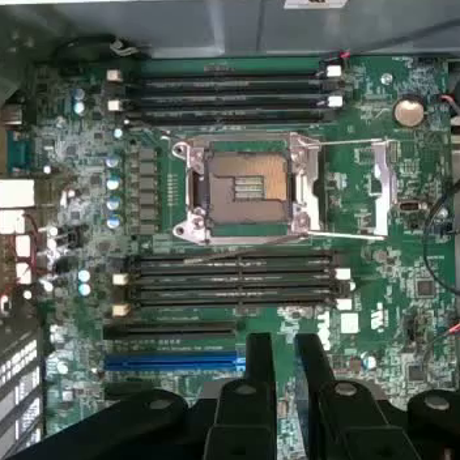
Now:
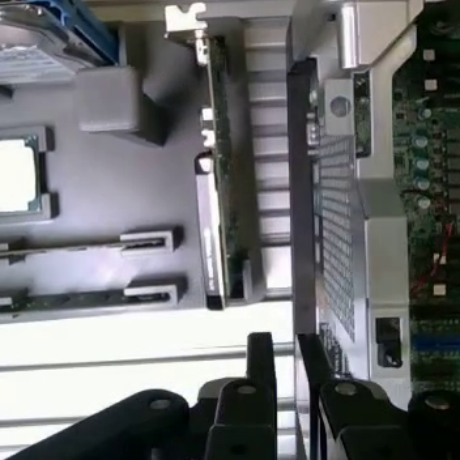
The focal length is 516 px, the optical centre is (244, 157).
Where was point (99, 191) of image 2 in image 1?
out of view
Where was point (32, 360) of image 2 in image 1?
out of view
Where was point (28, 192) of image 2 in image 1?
out of view
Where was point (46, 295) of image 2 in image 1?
out of view
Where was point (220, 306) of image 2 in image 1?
out of view
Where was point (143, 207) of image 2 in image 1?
out of view
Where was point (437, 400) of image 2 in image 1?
on the gripper
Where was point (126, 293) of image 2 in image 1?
out of view
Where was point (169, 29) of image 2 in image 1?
out of view
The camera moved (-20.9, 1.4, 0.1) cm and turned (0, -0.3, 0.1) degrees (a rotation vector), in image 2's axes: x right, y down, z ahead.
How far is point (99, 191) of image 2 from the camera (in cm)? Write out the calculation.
In image 1: out of view, so can't triangulate
Estimated depth ≈ 36.7 cm
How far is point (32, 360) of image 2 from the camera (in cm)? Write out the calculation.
In image 1: out of view, so can't triangulate
Estimated depth ≈ 37.1 cm
